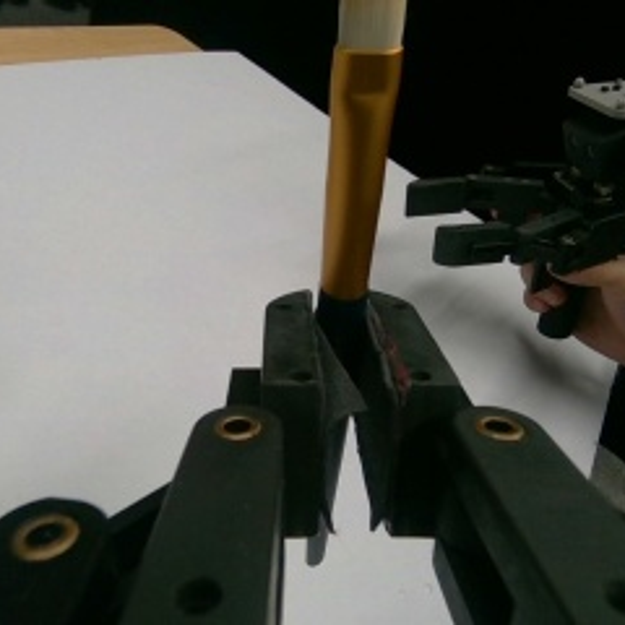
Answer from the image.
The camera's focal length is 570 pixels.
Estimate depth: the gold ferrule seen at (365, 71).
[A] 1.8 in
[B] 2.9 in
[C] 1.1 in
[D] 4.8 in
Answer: [B]
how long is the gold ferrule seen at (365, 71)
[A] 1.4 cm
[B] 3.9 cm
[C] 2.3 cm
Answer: [B]
